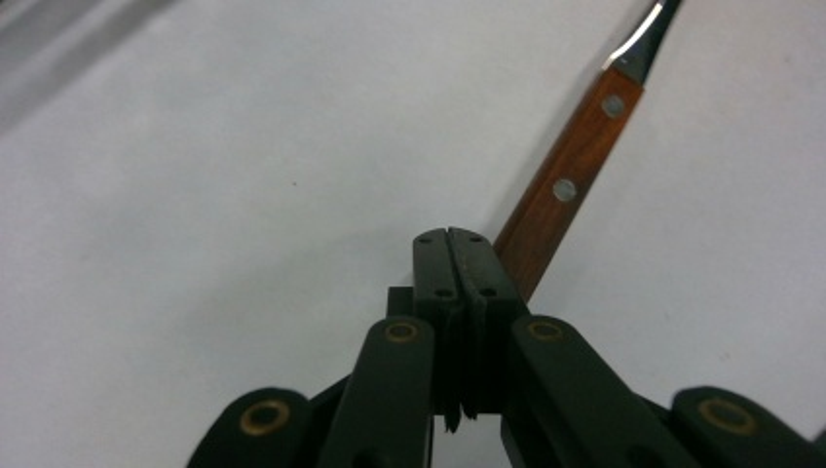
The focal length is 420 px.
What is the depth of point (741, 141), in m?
0.12
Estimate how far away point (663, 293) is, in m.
0.12
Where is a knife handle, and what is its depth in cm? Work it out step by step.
Position in the image: (532, 234)
Endpoints: (540, 167), (584, 192)
Apparent size = √((584 - 540)² + (192 - 167)²) = 51 px
Real size ≈ 1.4 cm
Distance from the camera = focal length · real size / apparent size = 420 · 1.4 / 51 = 11.5 cm
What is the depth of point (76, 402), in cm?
11.1
